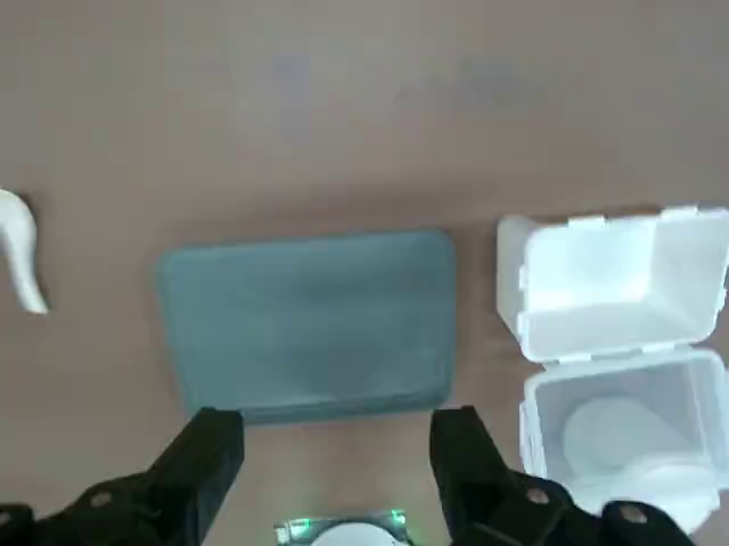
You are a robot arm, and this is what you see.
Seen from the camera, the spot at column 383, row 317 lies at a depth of twenty-two inches.
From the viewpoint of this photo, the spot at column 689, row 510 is twenty inches away.
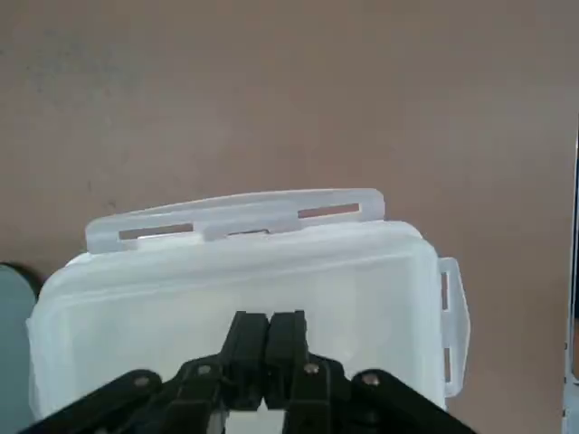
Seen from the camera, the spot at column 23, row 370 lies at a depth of eleven inches.
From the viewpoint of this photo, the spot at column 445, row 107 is fourteen inches away.
